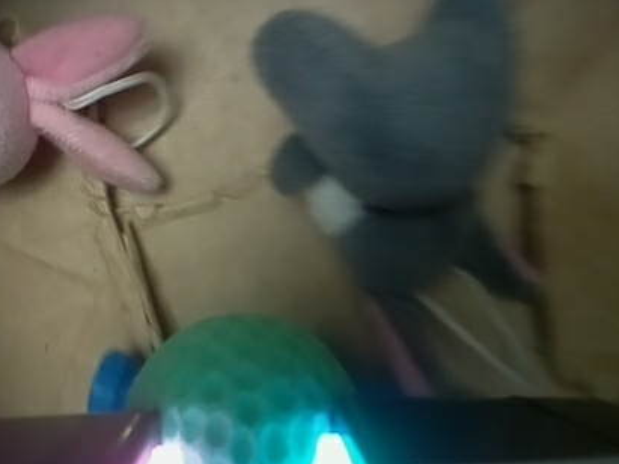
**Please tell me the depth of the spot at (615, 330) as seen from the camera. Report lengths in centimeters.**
13.7

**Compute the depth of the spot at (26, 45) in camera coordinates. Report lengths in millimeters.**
104

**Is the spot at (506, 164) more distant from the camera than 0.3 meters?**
no

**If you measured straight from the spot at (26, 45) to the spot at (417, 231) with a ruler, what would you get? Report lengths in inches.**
4.0

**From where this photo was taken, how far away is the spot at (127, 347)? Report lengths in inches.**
5.2

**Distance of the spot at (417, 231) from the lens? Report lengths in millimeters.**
129

